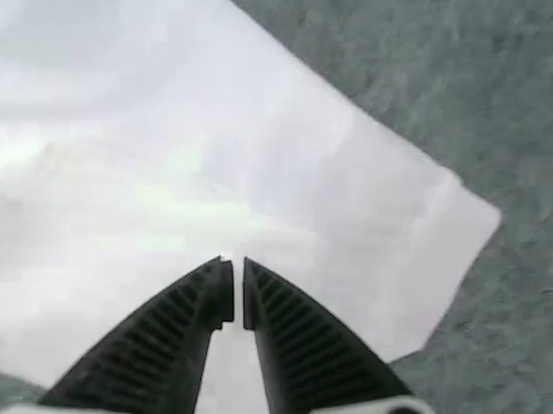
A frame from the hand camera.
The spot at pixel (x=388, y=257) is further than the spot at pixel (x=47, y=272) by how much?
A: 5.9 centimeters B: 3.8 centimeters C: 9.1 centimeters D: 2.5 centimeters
D
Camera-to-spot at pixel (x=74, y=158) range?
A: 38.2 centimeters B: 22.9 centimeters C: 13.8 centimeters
C
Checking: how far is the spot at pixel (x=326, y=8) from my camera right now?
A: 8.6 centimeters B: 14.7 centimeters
B
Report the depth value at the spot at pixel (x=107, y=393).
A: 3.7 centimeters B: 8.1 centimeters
B
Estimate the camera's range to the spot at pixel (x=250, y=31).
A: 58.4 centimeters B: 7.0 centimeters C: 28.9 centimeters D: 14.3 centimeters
D
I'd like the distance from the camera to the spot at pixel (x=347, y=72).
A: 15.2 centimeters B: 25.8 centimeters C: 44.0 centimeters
A
